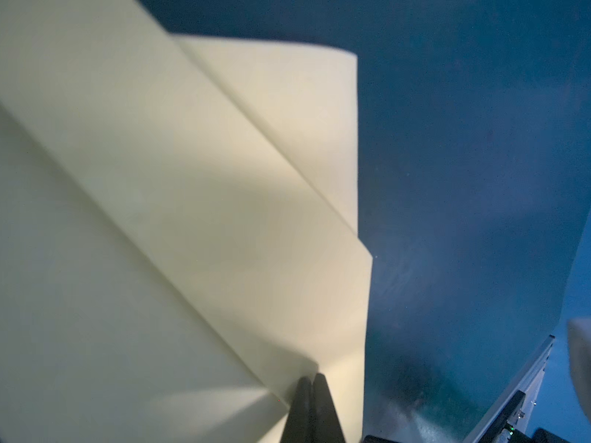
distance from the surface at (336, 352) to the surface at (436, 86) is roughly 112 millimetres
Between the surface at (153, 364) and the surface at (441, 264), the one that lies farther from the camera is the surface at (441, 264).
The camera depth at the surface at (436, 86) is 102 millimetres.
In the real scene, the surface at (509, 175) and the surface at (561, 28) are separated by 94 millimetres, point to point.
Taking depth into account, the surface at (441, 264) and the surface at (471, 223) are 34 millimetres apart.
The nearer to the camera, of the surface at (509, 175) and the surface at (336, 352), is the surface at (336, 352).
